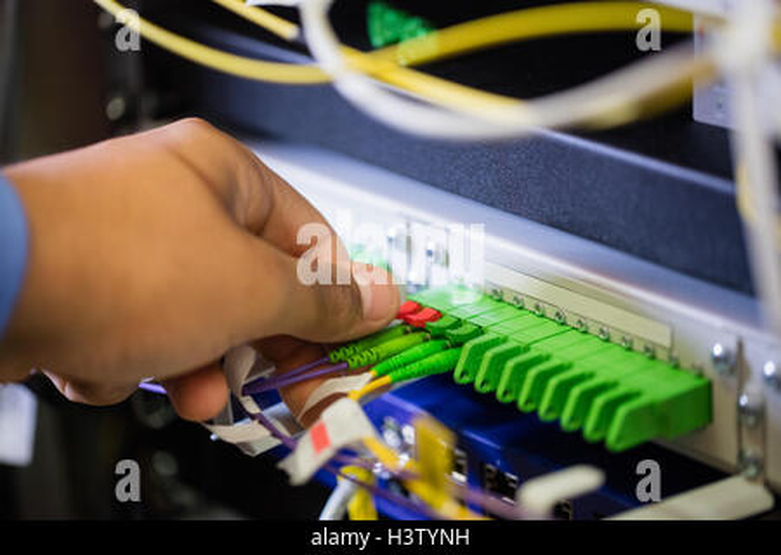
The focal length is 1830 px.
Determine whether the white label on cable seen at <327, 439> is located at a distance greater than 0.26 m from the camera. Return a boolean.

True

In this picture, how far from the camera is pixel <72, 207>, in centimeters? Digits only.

54.0

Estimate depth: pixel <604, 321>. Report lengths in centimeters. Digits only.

59.9

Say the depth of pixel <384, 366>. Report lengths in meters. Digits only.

0.609

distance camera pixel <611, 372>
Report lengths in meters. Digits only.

0.580

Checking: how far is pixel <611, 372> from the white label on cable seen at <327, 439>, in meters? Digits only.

0.093

